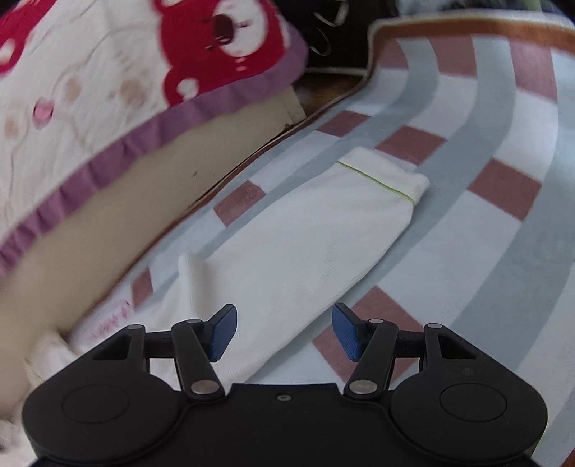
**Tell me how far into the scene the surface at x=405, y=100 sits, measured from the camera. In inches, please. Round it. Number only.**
12

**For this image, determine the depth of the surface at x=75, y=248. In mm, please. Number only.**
323

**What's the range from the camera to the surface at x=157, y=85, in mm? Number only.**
260

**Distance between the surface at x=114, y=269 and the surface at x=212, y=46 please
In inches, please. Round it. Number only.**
14

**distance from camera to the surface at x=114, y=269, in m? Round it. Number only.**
0.38

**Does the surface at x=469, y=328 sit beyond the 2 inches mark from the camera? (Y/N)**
Y

